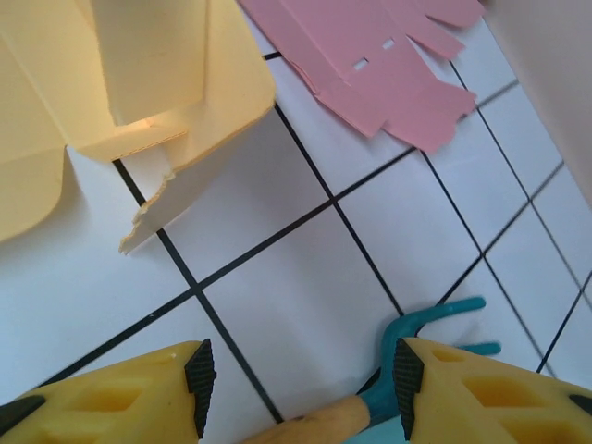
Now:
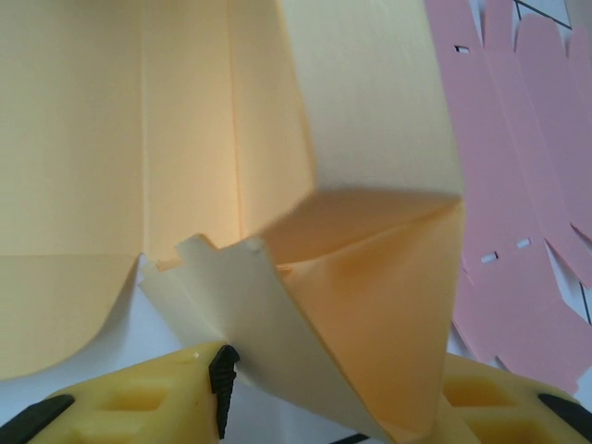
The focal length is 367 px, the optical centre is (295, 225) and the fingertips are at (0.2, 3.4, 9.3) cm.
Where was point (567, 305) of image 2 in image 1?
[442, 81]
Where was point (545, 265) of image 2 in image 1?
[413, 56]
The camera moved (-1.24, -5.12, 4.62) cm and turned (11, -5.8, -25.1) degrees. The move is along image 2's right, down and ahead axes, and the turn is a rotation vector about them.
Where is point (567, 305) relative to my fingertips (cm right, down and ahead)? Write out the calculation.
In image 1: (442, 81)
Lens distortion: small
Without the rotation = (442, 81) rotated by (-11, 5.8, 25.1) degrees = (513, 233)
Disparity in y = 233 − 305 = -72 px
Pixels from centre = 233 − 225 = 8 px
Depth = (focal length × move down − pixels from centre × move ahead) / disparity = (367 × (-5.12) − 8 × 4.62) / (-72) = (-1879.04 − 36.96) / (-72) = -1916 / (-72) = 26.6 cm
Right of the camera ≈ 20.0 cm
Down from the camera ≈ 5.9 cm
From the fingertips = (right, down, depth) − fingertips = (20.0, 5.9, 26.6) − (0.2, 3.4, 9.3) = (19.8, 2.5, 17.3) cm
Between the fingers? no
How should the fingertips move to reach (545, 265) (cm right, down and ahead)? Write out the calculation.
In image 1: (413, 56)
Lens distortion: small
Without the rotation = (413, 56) rotated by (-11, 5.8, 25.1) degrees = (493, 199)
Disparity in y = 199 − 265 = -66 px
Pixels from centre = 199 − 225 = -26 px
Depth = (focal length × move down − pixels from centre × move ahead) / disparity = (367 × (-5.12) − (-26) × 4.62) / (-66) = (-1879.04 − (-120.12)) / (-66) = -1758.92 / (-66) = 26.7 cm
Right of the camera ≈ 18.4 cm
Down from the camera ≈ 2.9 cm
From the fingertips = (right, down, depth) − fingertips = (18.4, 2.9, 26.7) − (0.2, 3.4, 9.3) = (18.2, -0.5, 17.4) cm
Between the fingers? no
